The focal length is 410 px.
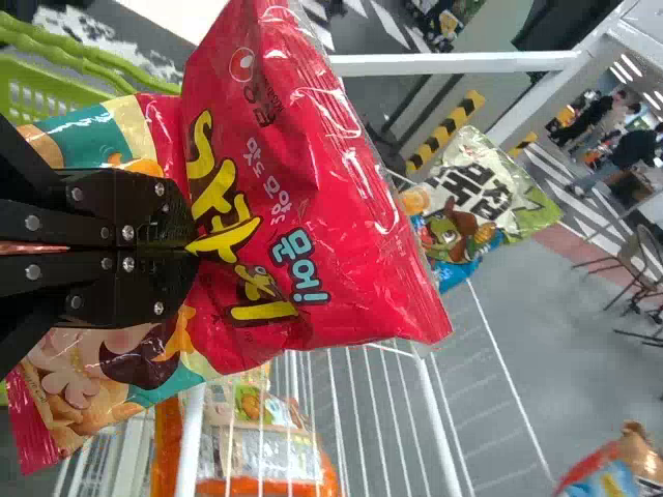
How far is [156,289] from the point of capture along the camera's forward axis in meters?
0.129

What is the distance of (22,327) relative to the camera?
0.317 ft

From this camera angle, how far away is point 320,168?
4.53 inches

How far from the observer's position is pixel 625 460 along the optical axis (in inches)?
10.12

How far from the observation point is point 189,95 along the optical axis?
14.9 centimetres

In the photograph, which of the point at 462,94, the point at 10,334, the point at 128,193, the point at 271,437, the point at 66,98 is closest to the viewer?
the point at 10,334

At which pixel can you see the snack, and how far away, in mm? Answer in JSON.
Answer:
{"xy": [311, 198], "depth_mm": 113}

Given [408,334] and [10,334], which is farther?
[408,334]

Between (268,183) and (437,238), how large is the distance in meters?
0.334

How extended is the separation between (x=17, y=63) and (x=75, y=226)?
0.248m

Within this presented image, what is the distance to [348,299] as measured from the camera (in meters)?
0.118

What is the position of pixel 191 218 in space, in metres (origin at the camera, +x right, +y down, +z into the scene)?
(-0.054, -0.010, 0.151)

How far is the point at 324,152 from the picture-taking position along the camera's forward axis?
117mm

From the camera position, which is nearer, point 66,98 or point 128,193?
point 128,193

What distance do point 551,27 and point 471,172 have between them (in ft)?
5.968

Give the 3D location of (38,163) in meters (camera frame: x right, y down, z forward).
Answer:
(-0.072, -0.020, 0.098)

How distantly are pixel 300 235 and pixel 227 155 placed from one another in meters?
0.043

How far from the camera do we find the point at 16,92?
0.265 metres
